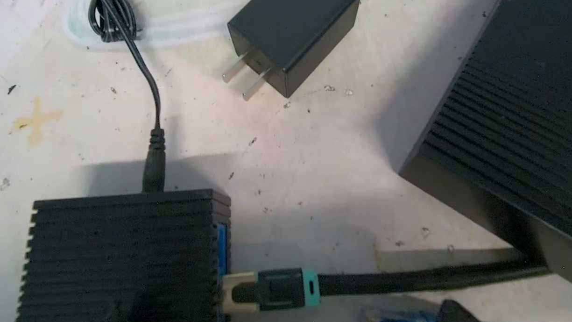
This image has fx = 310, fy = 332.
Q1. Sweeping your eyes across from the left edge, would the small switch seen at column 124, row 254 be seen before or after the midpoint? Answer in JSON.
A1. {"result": "before"}

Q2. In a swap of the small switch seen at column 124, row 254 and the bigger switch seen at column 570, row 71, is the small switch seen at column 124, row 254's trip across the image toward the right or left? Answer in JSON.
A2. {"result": "right"}

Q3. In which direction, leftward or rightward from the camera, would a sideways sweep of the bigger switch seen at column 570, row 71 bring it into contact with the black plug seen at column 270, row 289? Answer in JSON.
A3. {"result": "leftward"}

